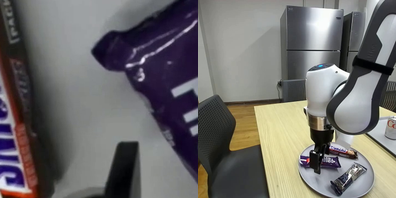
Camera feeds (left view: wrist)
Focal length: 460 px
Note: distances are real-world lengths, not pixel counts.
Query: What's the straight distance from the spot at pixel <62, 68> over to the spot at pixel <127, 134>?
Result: 3.7 centimeters
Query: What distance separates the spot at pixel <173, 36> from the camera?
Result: 14.7 centimeters
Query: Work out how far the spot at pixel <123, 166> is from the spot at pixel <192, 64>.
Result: 4.0 centimeters
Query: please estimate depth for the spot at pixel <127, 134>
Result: 18.9 centimeters
